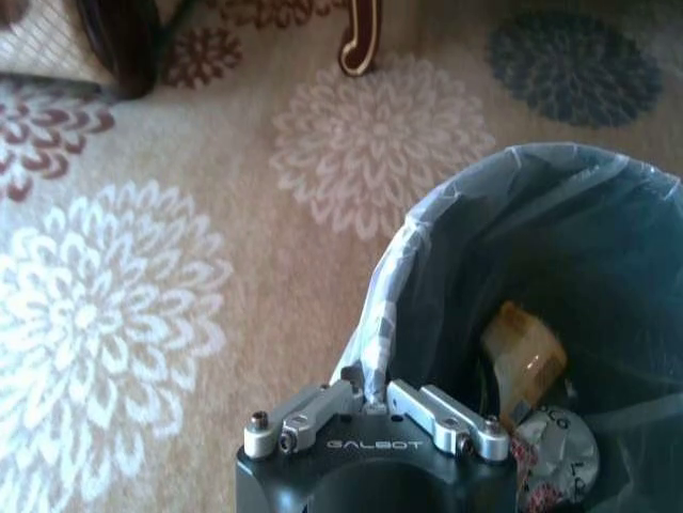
Q1. Guess how far pixel 636,275 is from the lens. (Unit: centimeters)
A1. 21.7

Q2. Of pixel 177,177 and pixel 91,345, which lies nearer to the camera?
A2. pixel 91,345

Q3. Estimate the distance from the camera to pixel 390,164. (Unit: centimeters)
A3. 67.5

Q4. Please compute the straight-line distance between pixel 177,177 and pixel 10,156. (Unit: centimeters)
A4. 37.2

Q5. If you measured straight from pixel 390,164 to pixel 636,275 with a ruler, what would you get (centimeters)?
A5. 49.1

